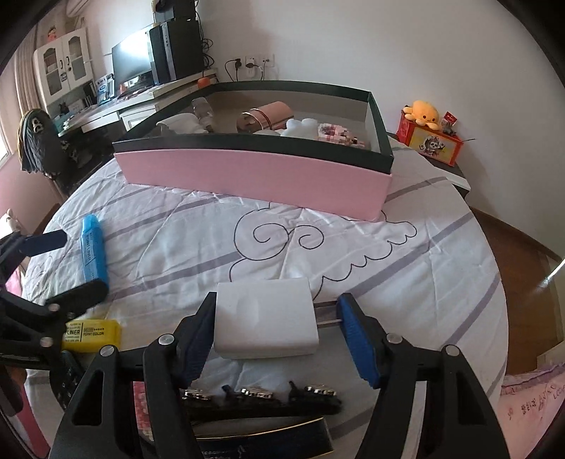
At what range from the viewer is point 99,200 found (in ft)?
0.655

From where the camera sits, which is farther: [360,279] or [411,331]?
[360,279]

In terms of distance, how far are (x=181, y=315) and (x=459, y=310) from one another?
186 mm

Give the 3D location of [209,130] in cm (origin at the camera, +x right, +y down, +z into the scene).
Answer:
(-9.3, -15.2, 25.9)

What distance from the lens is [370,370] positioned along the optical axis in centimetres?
6.2

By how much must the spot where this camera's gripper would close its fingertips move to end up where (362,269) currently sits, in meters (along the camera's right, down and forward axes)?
(0.054, -0.018, 0.005)

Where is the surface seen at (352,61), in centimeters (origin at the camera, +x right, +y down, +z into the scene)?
(38.4, -92.8, 78.0)

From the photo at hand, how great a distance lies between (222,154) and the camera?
15.5 cm

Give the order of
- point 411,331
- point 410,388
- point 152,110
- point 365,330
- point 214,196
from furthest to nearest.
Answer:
point 152,110 > point 214,196 > point 411,331 > point 365,330 > point 410,388

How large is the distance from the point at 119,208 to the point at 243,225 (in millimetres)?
148

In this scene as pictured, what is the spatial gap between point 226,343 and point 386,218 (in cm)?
14.9

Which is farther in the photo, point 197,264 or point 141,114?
point 141,114

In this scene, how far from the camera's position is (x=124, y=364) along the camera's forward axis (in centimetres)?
5.6

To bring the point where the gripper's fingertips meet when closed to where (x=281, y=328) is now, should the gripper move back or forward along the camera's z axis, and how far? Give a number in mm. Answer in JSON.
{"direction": "back", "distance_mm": 36}

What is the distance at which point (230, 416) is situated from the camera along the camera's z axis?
0.078m

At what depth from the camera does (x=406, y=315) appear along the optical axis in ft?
0.364

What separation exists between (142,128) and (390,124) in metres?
1.231

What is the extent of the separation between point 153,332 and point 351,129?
1.078ft

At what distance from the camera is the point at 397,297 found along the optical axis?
4.70 inches

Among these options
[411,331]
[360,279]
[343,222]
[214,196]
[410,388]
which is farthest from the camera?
[214,196]

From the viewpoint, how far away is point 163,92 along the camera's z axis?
717mm

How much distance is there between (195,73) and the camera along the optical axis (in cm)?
88.0

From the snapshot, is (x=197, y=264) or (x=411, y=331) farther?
(x=197, y=264)

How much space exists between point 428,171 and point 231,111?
0.320 m

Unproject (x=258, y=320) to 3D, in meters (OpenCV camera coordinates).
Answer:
(-0.009, 0.036, 0.096)

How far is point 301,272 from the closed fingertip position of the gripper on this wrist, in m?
0.023

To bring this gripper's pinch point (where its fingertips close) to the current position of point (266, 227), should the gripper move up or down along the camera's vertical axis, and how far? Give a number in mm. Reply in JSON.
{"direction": "up", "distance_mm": 47}
